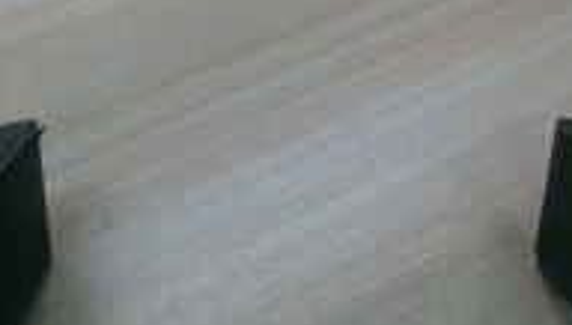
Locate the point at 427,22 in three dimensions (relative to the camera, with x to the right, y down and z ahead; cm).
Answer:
(2.7, -2.7, 12.6)

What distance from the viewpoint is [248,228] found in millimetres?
106

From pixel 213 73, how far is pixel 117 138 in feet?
0.070

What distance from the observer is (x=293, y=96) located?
0.117 metres

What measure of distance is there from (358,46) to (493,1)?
1.18 inches

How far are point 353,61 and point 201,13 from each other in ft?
0.101

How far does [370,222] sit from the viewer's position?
108mm

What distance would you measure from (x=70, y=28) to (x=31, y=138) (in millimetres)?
46

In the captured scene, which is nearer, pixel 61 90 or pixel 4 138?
pixel 4 138

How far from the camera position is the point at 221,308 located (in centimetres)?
10.0

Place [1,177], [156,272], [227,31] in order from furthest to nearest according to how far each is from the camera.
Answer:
[227,31] > [156,272] > [1,177]

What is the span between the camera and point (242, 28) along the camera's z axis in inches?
4.84

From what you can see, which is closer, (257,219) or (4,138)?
(4,138)

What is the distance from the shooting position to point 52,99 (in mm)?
113

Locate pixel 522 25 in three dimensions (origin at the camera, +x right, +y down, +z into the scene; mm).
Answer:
(46, -27, 127)

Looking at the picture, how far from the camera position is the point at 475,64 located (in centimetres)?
12.3

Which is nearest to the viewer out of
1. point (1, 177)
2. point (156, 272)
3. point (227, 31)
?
point (1, 177)

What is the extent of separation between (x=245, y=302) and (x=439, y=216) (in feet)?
0.115

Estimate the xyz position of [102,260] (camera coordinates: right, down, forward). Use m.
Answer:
(-0.029, 0.015, 0.102)

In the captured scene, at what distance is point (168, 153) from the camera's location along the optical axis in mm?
111

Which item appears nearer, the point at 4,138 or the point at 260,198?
the point at 4,138

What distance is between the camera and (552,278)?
0.103 m
